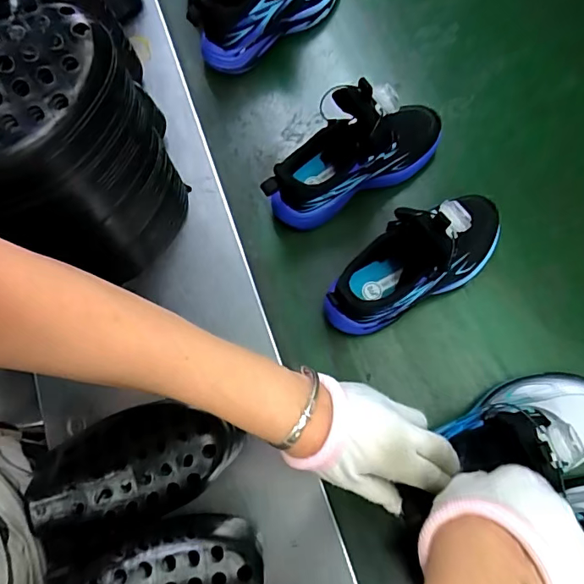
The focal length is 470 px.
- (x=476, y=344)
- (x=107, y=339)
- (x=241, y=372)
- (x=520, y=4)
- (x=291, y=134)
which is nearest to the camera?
(x=107, y=339)

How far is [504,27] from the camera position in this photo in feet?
1.966

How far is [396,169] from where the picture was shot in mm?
506

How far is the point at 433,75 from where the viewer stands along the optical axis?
1.877 ft

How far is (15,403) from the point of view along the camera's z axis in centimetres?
65.8

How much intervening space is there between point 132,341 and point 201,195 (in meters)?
0.285

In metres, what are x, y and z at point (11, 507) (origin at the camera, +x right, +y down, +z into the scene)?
(-0.198, 0.152, 0.333)

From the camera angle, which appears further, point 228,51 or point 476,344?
point 228,51

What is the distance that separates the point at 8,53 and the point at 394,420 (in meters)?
0.341

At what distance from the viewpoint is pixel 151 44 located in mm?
592

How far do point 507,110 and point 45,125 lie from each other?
0.496m

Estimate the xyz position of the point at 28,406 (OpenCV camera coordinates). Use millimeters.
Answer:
(-370, 161, 664)

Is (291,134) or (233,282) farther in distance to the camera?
(291,134)

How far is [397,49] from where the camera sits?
0.581 m

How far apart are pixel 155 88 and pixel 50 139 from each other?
1.018 ft

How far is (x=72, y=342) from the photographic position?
0.846 feet

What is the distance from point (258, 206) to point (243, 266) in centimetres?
8.4

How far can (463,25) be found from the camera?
0.587 m

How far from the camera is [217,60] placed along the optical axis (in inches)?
22.43

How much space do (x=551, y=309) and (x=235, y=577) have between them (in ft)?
1.293

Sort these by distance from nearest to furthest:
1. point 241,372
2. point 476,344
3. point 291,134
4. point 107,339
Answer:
point 107,339, point 241,372, point 476,344, point 291,134

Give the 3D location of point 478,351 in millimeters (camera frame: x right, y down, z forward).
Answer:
(190, 61, 482)

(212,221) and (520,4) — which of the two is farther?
(520,4)
